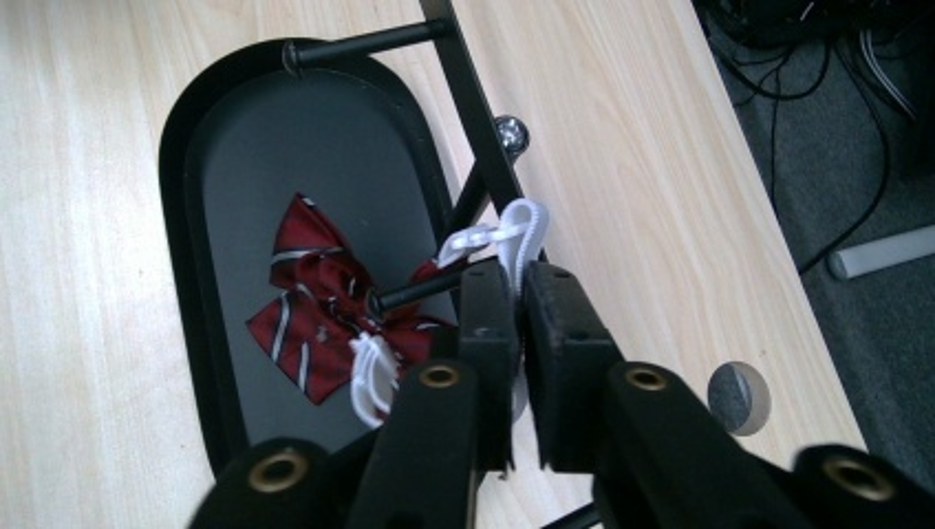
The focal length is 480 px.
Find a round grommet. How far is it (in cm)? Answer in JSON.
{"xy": [737, 397], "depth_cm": 33.6}
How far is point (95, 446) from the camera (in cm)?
25.3
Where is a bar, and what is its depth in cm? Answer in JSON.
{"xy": [464, 76], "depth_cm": 12.3}
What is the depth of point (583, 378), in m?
0.076
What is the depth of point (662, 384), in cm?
7.0
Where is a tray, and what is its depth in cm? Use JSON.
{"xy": [188, 142], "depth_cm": 28.8}
